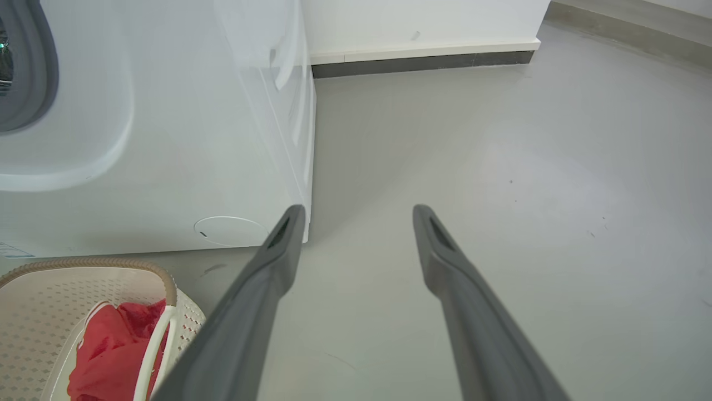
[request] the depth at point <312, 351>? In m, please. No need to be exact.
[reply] 0.42 metres.
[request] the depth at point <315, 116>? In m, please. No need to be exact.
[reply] 0.76 metres.
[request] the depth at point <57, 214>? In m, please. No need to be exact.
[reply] 0.38 metres.
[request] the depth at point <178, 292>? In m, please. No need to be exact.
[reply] 0.34 metres.
